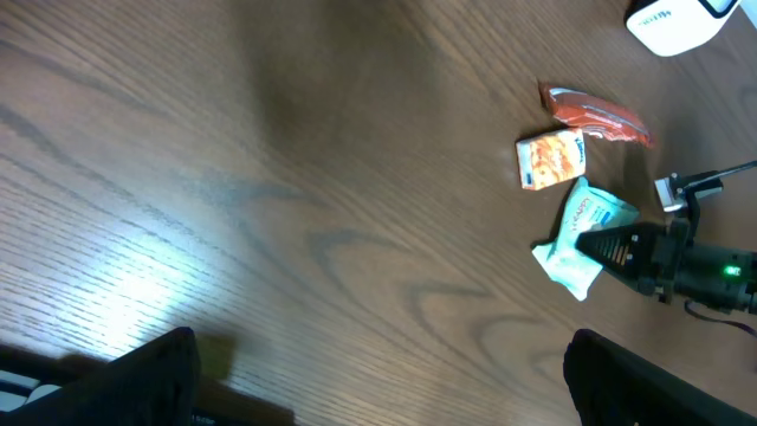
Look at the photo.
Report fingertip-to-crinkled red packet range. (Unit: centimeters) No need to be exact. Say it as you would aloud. Forty-three centimetres.
